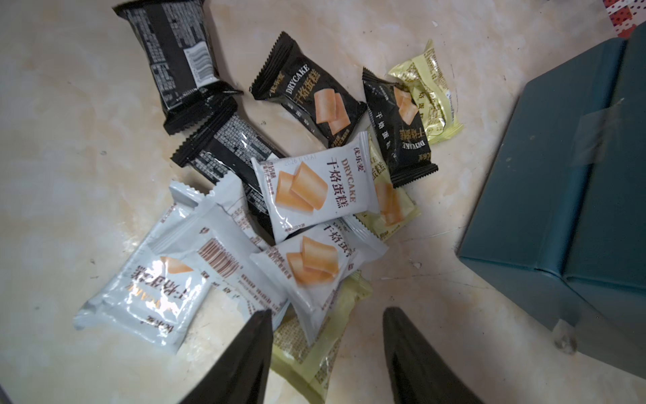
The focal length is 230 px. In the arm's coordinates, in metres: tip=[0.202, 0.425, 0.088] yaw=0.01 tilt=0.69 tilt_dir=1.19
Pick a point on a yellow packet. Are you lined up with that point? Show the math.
Yellow packet: at (307, 353)
Going straight down, the gripper lands at: (311, 309)
Gap right in the picture ≈ 0.004 m
Gap up in the picture ≈ -0.031 m
Picture right, in the arm's axes = (cos(yaw), sin(yaw)) = (cos(0.01), sin(0.01)) = (1.000, 0.010)
Picture up, in the arm's axes = (-sin(yaw), cos(yaw)) = (-0.010, 1.000)
Move = gap right × picture right + gap up × picture up = 0.004 × (1.000, 0.010) + (-0.031) × (-0.010, 1.000) = (0.004, -0.031) m
Goal = tip + move = (0.202, 0.425) + (0.004, -0.031) = (0.206, 0.394) m
Length of the move = √(0.004² + (-0.031)²) = 0.031 m
Lined up (within 0.02 m)? 0.031 ≥ 0.02, so no
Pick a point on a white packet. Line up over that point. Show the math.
White packet: at (307, 273)
Going straight down, the gripper lands at: (311, 309)
Gap right in the picture ≈ -0.001 m
Gap up in the picture ≈ 0.016 m
Picture right, in the arm's axes = (cos(yaw), sin(yaw)) = (cos(0.01), sin(0.01)) = (1.000, 0.010)
Picture up, in the arm's axes = (-sin(yaw), cos(yaw)) = (-0.010, 1.000)
Move = gap right × picture right + gap up × picture up = -0.001 × (1.000, 0.010) + 0.016 × (-0.010, 1.000) = (-0.001, 0.016) m
Goal = tip + move = (0.202, 0.425) + (-0.001, 0.016) = (0.201, 0.441) m
Length of the move = √((-0.001)² + 0.016²) = 0.016 m
Lined up before moving (within 0.02 m)? 0.016 < 0.02, so yes
